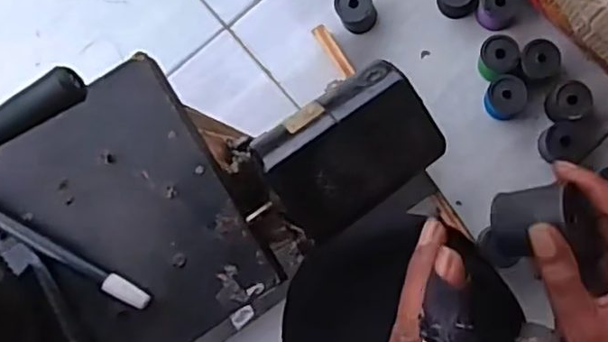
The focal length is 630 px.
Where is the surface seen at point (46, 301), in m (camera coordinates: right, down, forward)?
(-0.123, 0.063, 0.364)

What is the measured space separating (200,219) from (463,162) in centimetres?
43.2

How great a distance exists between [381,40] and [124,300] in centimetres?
47.4

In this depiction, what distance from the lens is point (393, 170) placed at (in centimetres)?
33.8

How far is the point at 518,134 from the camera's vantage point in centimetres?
69.5

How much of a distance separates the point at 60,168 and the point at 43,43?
0.492 meters

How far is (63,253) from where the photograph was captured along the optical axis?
0.374 m

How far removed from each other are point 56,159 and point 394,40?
0.450 metres

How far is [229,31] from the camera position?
778 millimetres

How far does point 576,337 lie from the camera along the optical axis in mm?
364

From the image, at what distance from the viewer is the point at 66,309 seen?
36.7cm

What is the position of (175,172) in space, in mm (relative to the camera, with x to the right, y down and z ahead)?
(-65, -1, 366)

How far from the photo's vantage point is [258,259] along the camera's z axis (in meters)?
0.353

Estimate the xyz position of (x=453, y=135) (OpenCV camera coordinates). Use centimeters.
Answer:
(17.7, -4.1, 72.2)

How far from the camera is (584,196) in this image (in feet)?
1.248

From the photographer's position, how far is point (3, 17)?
0.829 metres
